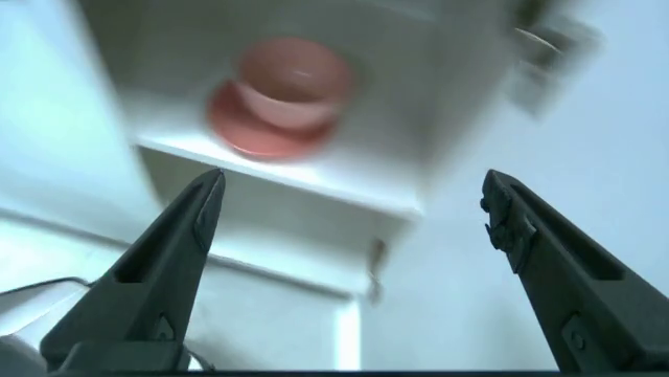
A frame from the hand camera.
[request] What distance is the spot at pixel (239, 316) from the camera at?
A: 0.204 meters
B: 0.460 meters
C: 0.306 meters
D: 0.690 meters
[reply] D: 0.690 meters
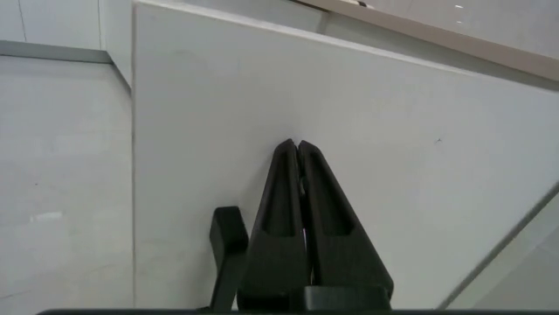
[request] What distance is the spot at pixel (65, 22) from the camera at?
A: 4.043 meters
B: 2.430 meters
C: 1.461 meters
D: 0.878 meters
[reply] C: 1.461 meters
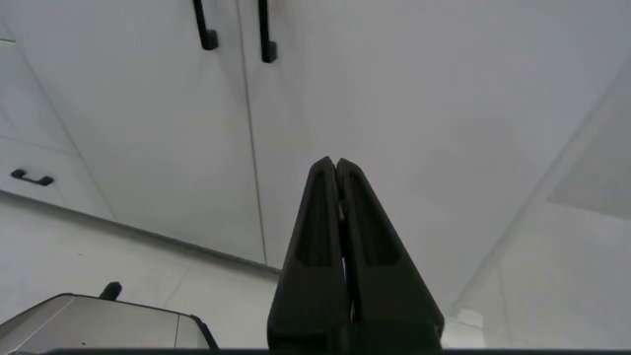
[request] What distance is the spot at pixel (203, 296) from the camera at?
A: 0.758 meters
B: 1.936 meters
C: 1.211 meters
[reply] A: 0.758 meters
